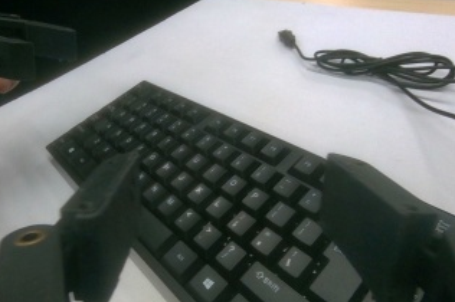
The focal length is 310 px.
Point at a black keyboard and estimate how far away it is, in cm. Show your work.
Pixel: (233, 245)
Endpoints: (170, 288), (319, 156)
Span in pixels = √((319 - 170)² + (288 - 156)²) = 199 px
Real span ≈ 12.5 cm
Distance from the camera = focal length × real span / span in pixels = 310 × 12.5 / 199 = 19.5 cm
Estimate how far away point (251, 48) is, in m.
0.39
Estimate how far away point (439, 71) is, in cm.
27.4
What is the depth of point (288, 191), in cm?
19.4
